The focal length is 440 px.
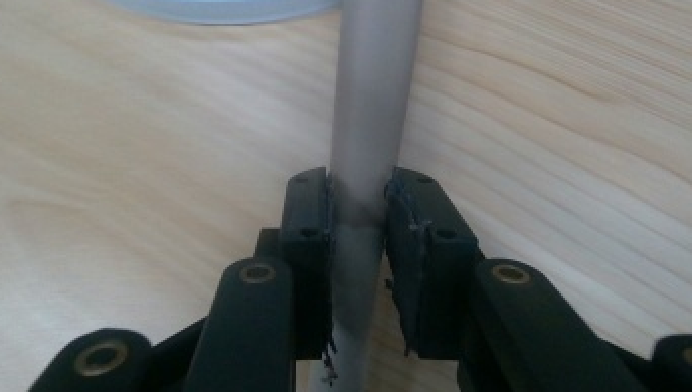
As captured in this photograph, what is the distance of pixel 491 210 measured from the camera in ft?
0.445

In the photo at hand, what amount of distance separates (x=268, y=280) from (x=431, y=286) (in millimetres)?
28

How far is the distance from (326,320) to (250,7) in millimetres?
117

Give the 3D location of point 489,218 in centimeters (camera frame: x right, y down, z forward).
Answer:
(4.3, 0.7, 13.5)

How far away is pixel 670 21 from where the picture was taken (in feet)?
0.526

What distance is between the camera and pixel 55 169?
0.136 m

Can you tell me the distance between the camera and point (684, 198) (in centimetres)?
13.9

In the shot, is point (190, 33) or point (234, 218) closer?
point (234, 218)

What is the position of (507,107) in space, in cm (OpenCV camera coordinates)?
(5.3, -2.9, 14.7)

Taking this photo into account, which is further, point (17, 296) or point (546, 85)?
point (546, 85)

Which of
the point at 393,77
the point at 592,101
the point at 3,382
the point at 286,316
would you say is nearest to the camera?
the point at 286,316

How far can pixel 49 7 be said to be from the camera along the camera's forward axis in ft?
0.520

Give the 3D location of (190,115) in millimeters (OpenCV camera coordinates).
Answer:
(-53, -27, 144)

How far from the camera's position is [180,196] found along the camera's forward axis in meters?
0.135

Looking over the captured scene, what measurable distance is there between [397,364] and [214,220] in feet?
0.221

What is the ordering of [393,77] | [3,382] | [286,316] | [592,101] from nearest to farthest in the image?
[286,316] < [393,77] < [3,382] < [592,101]

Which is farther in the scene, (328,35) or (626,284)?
(328,35)

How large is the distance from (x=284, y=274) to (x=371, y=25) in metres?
0.055

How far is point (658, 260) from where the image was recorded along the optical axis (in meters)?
0.132

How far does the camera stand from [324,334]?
8.1 centimetres

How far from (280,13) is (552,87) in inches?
3.80

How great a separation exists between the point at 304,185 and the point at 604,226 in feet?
0.312

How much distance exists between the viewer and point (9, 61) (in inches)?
5.91
